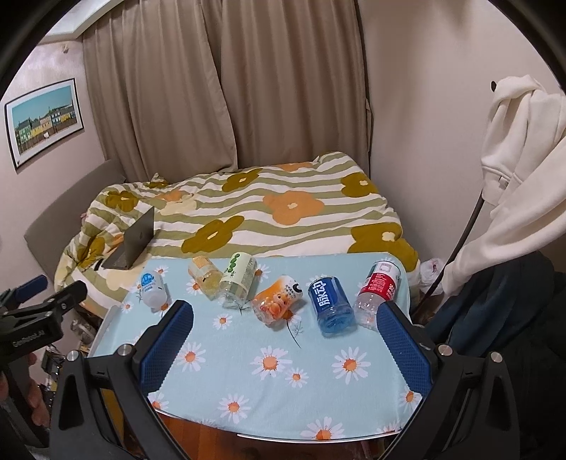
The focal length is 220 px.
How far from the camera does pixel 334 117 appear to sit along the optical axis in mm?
1419

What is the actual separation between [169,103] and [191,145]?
15.50 inches

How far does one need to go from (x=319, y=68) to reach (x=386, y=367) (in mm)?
1647

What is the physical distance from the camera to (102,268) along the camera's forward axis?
84.3 cm

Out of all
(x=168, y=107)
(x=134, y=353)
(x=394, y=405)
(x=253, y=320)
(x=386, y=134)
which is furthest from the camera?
(x=168, y=107)

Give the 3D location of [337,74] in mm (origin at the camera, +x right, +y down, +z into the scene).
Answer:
(379, -1167, 1151)

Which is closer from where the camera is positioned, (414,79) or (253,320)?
(253,320)

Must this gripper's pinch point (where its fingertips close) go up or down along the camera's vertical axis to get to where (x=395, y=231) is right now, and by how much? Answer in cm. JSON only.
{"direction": "up", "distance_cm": 7.0}

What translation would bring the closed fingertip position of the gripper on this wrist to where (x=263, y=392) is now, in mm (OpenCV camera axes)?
(-34, 207, 160)

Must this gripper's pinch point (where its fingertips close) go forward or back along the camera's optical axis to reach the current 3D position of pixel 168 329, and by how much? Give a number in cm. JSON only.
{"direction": "back", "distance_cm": 4.6}

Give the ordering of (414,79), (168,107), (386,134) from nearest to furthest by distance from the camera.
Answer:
(414,79), (386,134), (168,107)

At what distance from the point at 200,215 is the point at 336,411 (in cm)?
109.2

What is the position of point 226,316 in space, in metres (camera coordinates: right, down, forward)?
(-0.115, 0.153, 0.414)

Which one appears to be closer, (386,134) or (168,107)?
(386,134)

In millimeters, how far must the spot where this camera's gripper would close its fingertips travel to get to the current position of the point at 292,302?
277

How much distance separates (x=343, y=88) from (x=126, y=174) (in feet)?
6.32

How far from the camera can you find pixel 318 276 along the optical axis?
18.56 inches

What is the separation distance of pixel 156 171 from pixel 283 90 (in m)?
1.27

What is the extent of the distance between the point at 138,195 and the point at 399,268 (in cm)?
161.7

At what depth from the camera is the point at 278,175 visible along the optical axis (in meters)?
1.30

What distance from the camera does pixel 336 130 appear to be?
1.48m

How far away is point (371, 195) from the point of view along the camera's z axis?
0.99m

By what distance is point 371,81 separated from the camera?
1054 mm

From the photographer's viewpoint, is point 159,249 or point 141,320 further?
point 159,249

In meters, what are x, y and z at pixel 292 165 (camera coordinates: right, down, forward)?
(0.061, -0.534, 1.458)

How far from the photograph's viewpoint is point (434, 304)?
0.75 m

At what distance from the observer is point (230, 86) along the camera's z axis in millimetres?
1169
